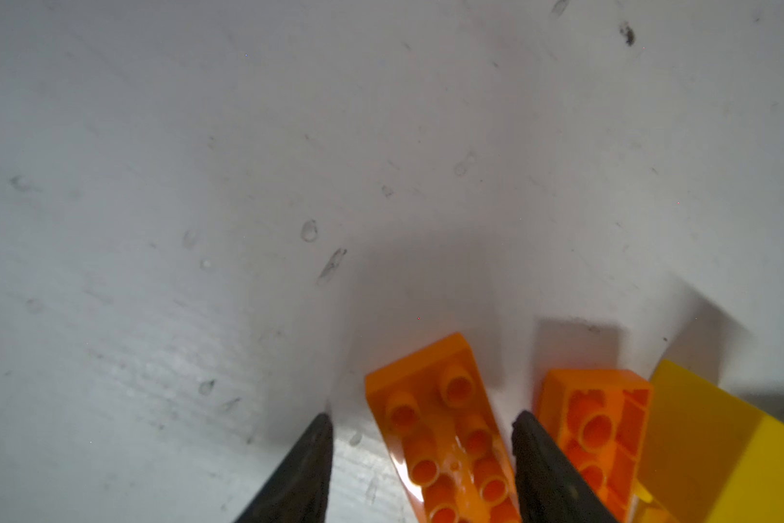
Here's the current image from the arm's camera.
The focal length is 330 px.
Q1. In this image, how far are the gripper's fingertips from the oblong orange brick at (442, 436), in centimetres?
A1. approximately 0.7 cm

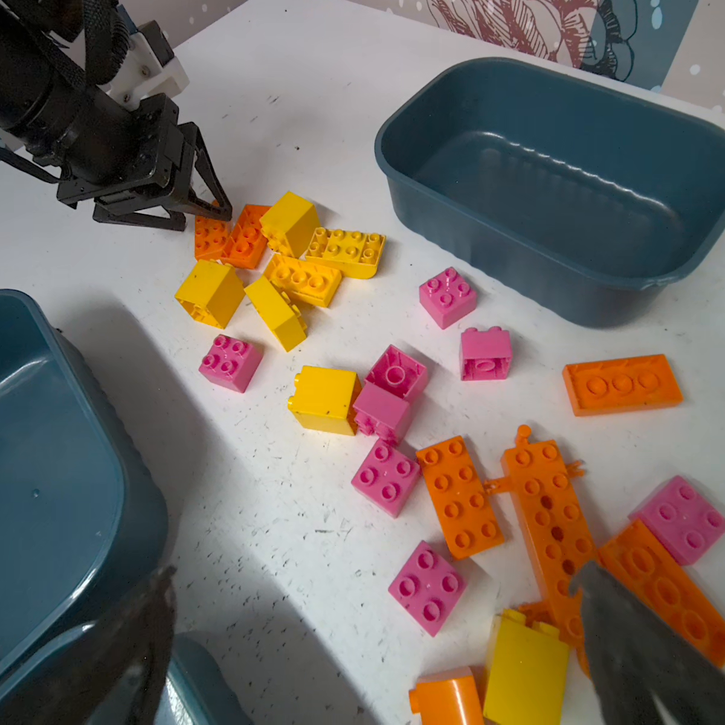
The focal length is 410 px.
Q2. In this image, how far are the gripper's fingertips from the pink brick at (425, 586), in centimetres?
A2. approximately 14.3 cm

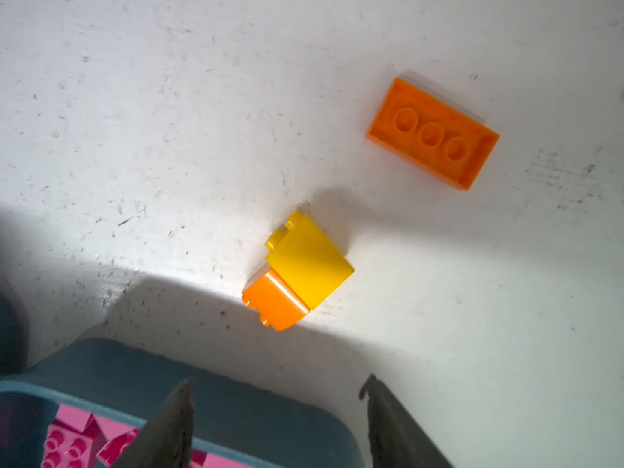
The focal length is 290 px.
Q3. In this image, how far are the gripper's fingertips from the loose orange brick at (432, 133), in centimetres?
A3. approximately 14.7 cm

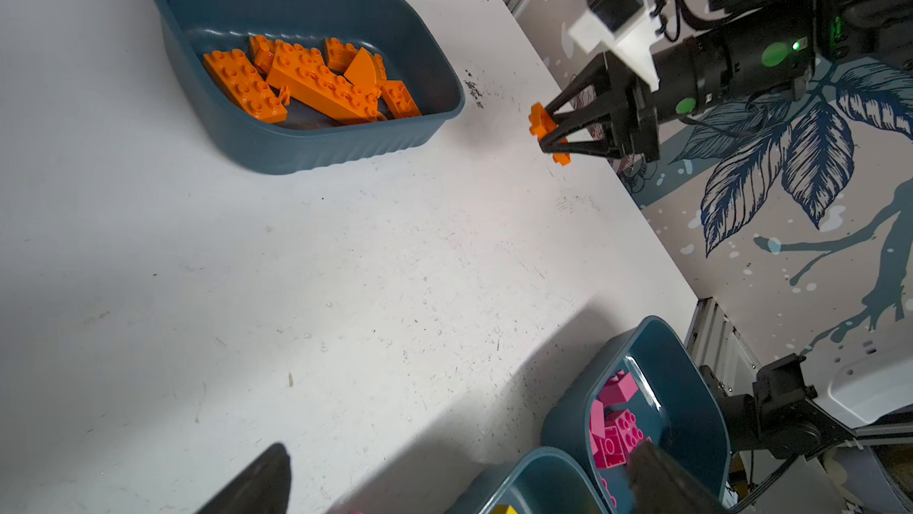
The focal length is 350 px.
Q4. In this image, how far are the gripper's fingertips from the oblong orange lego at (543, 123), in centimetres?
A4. approximately 32.8 cm

